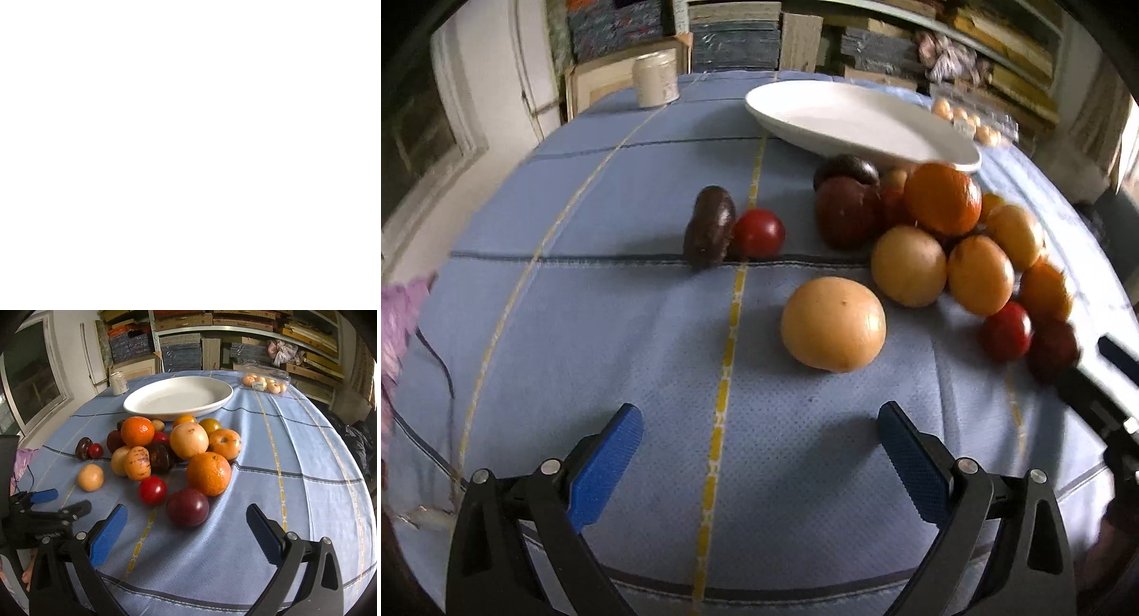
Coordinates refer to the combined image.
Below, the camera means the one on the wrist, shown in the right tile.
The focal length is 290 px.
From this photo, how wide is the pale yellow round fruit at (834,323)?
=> ~4.4 centimeters
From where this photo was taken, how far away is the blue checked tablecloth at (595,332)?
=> ~13.2 centimeters
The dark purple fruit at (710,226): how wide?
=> ~2.1 centimeters
